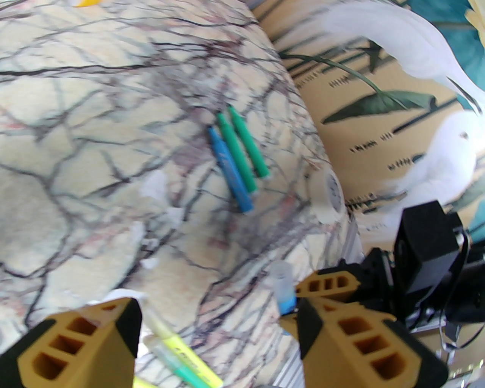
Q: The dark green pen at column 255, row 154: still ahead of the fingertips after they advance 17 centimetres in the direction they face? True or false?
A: true
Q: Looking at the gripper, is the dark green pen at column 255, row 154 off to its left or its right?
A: Right, as far as I can tell.
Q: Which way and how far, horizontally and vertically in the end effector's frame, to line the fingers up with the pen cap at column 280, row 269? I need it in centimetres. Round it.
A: To line the gripper up with the pen cap at column 280, row 269 in its own frame, it should move 4 centimetres to the right and 3 centimetres down.
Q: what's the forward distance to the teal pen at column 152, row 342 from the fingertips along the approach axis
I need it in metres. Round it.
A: 0.04 metres or so.
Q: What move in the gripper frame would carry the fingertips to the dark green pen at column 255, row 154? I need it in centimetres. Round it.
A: You'd move 7 centimetres to the right, 4 centimetres down and 27 centimetres forward.
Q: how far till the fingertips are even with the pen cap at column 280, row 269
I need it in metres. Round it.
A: About 0.04 metres, forward only.
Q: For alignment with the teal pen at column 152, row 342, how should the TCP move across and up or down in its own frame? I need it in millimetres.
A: To center the teal pen at column 152, row 342 on the tool axis, the gripper moves 53 millimetres to the left and 127 millimetres down.
